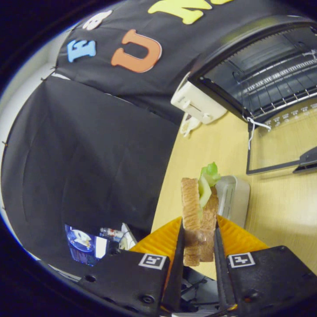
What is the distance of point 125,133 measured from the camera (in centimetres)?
99.9

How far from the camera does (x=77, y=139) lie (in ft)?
3.204

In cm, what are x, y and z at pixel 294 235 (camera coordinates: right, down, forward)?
(16.1, 11.6, 9.3)

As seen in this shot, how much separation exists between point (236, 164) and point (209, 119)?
20.9 centimetres

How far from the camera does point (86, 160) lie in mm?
1024

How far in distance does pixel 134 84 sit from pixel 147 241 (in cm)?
94.4

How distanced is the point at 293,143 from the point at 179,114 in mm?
805

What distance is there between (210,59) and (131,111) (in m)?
0.880

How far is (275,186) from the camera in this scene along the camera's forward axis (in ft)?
0.524

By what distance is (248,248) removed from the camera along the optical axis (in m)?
0.061

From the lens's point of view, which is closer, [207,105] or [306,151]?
[306,151]

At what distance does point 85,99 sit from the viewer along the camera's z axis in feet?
2.982

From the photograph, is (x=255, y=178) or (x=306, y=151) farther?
(x=255, y=178)

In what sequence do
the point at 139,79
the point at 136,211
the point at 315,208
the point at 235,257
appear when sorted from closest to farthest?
the point at 235,257 → the point at 315,208 → the point at 139,79 → the point at 136,211

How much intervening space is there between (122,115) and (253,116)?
2.968ft

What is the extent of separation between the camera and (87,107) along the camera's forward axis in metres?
0.929

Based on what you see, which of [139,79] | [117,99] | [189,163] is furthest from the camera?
[117,99]

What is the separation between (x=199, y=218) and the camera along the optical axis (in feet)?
0.346

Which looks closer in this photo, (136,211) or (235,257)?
(235,257)

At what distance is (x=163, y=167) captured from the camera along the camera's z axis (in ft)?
3.488

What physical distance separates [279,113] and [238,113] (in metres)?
0.086

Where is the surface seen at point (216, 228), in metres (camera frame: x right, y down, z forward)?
(0.044, 0.066, 0.098)

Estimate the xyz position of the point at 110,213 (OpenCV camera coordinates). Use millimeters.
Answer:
(-447, 520, 1122)
